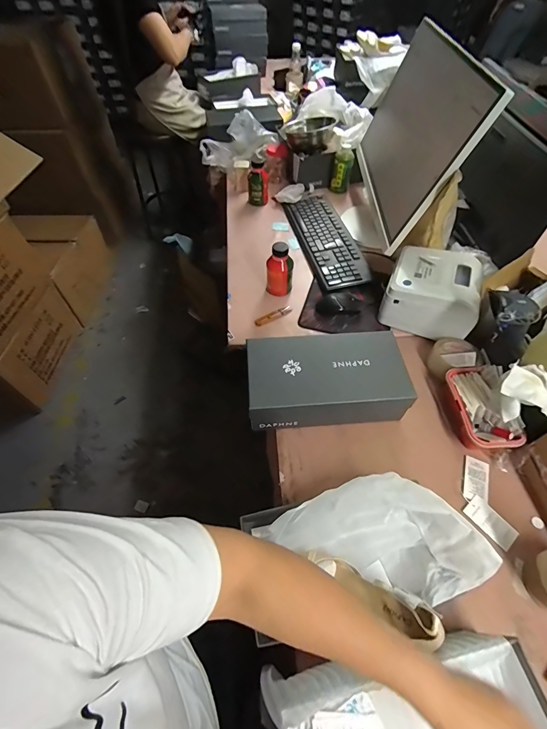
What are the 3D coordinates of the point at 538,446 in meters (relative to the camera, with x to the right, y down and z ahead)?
(0.456, 0.142, 0.576)

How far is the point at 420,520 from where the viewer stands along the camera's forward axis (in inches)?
19.23

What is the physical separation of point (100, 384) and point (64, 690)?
150.6 cm

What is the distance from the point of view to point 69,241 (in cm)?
160.2

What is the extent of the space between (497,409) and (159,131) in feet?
7.600

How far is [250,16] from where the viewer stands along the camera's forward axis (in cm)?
191.8

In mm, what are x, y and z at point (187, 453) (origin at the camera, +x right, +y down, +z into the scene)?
(-364, 376, 1413)

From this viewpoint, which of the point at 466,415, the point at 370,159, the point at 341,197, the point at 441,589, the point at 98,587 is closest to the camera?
the point at 98,587

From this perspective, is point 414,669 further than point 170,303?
No

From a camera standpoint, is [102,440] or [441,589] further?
[102,440]

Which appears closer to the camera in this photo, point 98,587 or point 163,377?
point 98,587

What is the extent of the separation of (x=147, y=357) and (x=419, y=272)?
1.343 metres

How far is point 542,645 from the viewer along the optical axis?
0.464 meters

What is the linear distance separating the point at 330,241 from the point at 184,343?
100.7cm

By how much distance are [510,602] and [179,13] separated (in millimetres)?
2384

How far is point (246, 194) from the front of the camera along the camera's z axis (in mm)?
1195

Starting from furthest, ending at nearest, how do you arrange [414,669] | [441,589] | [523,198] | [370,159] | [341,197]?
[341,197] > [370,159] > [523,198] > [441,589] > [414,669]

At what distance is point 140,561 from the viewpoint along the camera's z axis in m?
0.227

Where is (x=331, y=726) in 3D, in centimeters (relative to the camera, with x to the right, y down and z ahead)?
(7.1, 44.7, 41.3)

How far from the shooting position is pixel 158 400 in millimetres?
1573

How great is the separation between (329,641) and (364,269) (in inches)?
31.85

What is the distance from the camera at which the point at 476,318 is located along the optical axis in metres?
0.709

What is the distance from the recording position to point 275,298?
0.870 meters
